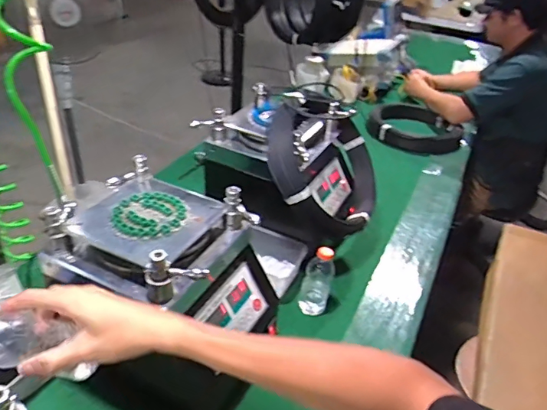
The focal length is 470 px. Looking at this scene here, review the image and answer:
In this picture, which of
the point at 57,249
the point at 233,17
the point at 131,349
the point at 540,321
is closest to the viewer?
the point at 131,349

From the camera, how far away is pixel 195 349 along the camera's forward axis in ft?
1.403

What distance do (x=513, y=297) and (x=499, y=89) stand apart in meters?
0.627

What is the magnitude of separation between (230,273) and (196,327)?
280 millimetres

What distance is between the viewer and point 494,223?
1.860 meters

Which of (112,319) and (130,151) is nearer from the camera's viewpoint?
(112,319)

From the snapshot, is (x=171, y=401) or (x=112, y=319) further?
(x=171, y=401)

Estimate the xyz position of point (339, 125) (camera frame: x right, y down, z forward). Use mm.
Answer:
(146, -174, 1031)

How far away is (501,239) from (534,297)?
229mm

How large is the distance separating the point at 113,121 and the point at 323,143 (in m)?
1.537

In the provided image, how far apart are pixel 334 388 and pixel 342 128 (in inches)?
28.03

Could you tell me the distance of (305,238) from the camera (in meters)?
0.935

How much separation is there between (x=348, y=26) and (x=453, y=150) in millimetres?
496

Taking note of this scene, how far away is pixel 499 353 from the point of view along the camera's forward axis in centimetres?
109.5

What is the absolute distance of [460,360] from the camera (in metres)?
1.373

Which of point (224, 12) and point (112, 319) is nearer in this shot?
point (112, 319)

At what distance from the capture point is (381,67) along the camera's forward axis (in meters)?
1.841

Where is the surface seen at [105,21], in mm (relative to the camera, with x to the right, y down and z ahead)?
(-737, -808, 2056)

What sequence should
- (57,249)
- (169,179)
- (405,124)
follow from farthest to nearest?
(405,124) → (169,179) → (57,249)

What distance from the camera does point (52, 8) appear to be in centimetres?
176.6

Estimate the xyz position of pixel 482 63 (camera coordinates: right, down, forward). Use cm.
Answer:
(99.4, -67.6, 223.1)

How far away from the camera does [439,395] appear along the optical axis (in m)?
0.418

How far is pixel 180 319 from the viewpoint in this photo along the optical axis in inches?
17.48
